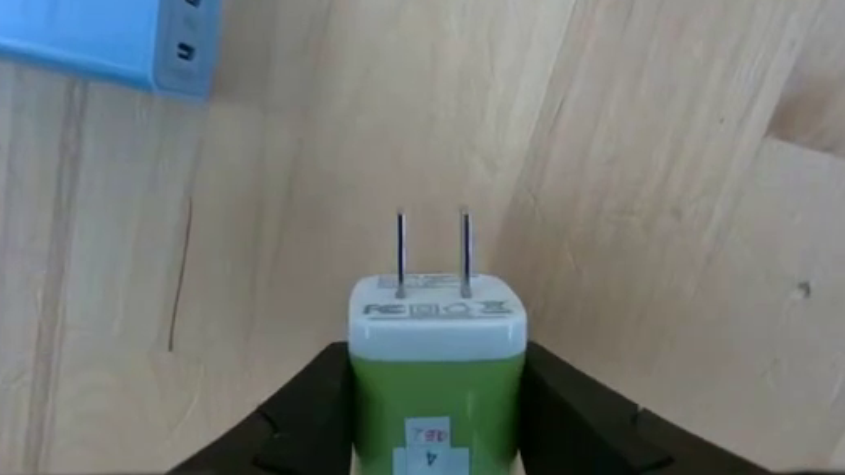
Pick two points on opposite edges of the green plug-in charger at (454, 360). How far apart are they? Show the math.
Real size ≈ 2.9 cm
Edges: (352, 360), (523, 360)
Size in pixels = 523 − 352 = 171 px
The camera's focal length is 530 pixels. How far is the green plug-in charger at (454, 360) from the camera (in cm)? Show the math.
Depth = focal length × real size / size in pixels = 530 × 2.9 / 171 = 9.0 cm
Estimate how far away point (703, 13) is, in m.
0.103
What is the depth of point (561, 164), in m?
0.111
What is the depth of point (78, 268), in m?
0.120
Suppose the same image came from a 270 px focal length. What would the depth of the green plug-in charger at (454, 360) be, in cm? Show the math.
Depth = focal length × real size / size in pixels = 270 × 2.9 / 171 = 4.6 cm
